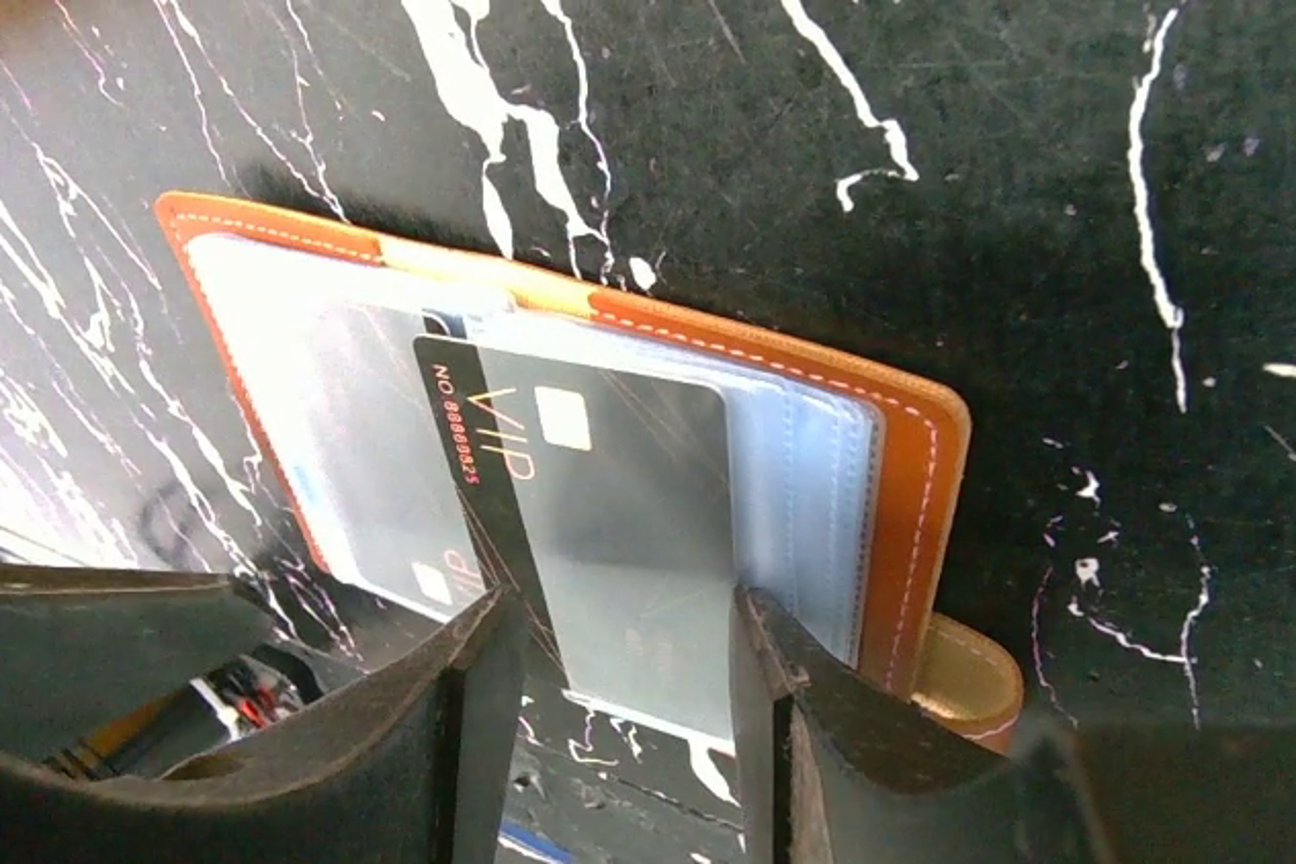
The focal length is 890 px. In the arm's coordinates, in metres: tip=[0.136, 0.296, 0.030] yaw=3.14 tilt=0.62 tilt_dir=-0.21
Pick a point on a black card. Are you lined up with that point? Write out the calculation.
Black card: at (586, 449)
Spot straight below the gripper: (651, 574)
Gap right in the picture ≈ -0.012 m
Gap up in the picture ≈ 0.023 m
Picture right, in the arm's axes = (cos(yaw), sin(yaw)) = (cos(3.14), sin(3.14)) = (-1.000, 0.002)
Picture up, in the arm's axes = (-sin(yaw), cos(yaw)) = (-0.002, -1.000)
Move = gap right × picture right + gap up × picture up = -0.012 × (-1.000, 0.002) + 0.023 × (-0.002, -1.000) = (0.012, -0.023) m
Goal = tip + move = (0.136, 0.296) + (0.012, -0.023) = (0.148, 0.273) m
Distance to move = √(0.012² + (-0.023)²) = 0.026 m
Lined up (within 0.02 m)? 0.026 ≥ 0.02, so no
